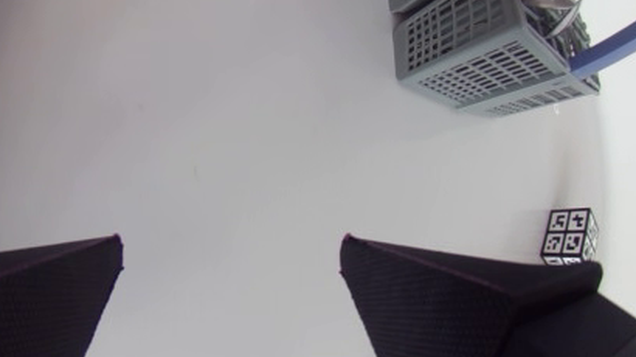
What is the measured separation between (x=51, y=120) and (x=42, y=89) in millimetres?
20

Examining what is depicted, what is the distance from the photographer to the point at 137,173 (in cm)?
17.0

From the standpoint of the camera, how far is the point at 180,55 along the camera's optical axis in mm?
185

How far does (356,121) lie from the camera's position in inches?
9.34

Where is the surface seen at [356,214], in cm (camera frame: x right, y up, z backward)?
(2.5, -2.4, -23.2)

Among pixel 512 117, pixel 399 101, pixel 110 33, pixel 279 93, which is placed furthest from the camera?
pixel 512 117

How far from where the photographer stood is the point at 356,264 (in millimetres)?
96

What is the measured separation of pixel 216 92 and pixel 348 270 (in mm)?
138

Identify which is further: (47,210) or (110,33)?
(110,33)

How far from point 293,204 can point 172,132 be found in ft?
0.270

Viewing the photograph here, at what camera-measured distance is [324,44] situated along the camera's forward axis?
0.232 metres

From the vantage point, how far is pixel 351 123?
236mm

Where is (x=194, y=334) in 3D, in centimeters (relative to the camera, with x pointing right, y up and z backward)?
(-6.6, -9.1, -17.9)

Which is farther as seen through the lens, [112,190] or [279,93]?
[279,93]

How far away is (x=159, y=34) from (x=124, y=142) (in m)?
0.068

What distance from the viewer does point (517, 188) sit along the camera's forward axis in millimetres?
334

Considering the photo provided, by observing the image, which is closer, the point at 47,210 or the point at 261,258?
the point at 47,210

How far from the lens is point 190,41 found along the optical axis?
0.188 m

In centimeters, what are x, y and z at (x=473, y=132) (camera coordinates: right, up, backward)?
(14.5, 3.8, -30.0)

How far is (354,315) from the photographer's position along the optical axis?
0.228m

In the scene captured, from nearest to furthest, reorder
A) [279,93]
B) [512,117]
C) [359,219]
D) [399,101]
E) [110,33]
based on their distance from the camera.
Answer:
[110,33] < [279,93] < [359,219] < [399,101] < [512,117]

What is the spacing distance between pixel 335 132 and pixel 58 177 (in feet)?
0.558

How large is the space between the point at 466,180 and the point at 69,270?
0.293 metres
